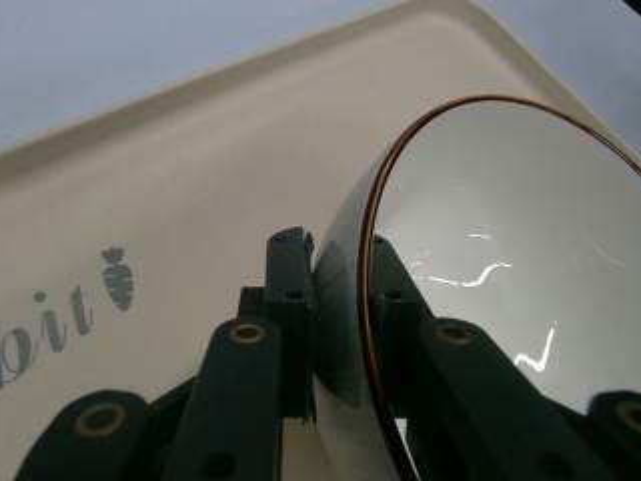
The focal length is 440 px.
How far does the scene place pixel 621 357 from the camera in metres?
0.121

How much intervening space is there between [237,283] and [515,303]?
8.6 centimetres

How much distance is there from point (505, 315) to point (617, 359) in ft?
0.095

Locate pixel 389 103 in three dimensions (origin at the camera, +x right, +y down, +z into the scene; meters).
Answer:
(0.032, -0.065, 0.210)

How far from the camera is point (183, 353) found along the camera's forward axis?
0.125m

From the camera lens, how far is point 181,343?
0.126 metres

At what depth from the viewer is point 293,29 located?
20.9 cm

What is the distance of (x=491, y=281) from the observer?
139 millimetres

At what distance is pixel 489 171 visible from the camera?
0.120 m

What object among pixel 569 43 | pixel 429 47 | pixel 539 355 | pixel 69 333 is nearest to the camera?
pixel 69 333

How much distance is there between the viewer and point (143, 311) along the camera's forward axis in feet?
0.411

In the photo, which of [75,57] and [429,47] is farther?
[429,47]

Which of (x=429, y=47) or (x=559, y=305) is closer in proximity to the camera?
(x=559, y=305)

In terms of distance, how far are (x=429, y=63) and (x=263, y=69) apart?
10.3cm

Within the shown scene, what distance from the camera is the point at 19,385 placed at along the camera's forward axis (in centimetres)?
10.5

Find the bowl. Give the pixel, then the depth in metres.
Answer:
(535, 261), 0.133 metres

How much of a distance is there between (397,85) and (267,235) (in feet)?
0.375

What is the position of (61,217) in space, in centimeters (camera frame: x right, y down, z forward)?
(-8.0, -0.7, 12.6)
